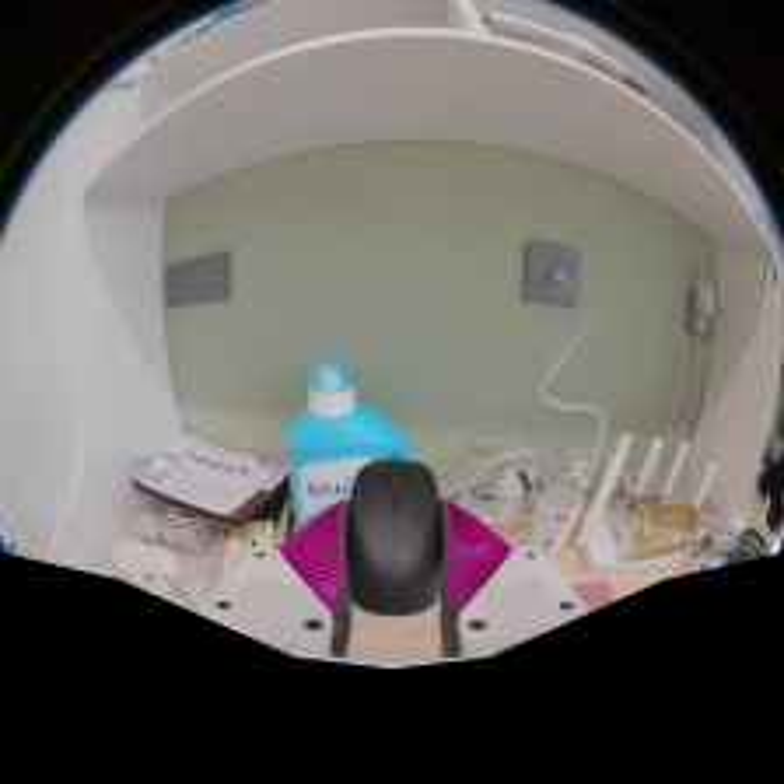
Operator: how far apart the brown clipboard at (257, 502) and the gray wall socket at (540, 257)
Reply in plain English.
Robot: My estimate is 54.6 centimetres.
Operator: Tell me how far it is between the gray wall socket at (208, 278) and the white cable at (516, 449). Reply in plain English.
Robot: I get 61.5 centimetres.
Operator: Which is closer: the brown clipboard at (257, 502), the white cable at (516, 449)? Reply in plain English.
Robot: The brown clipboard is nearer.
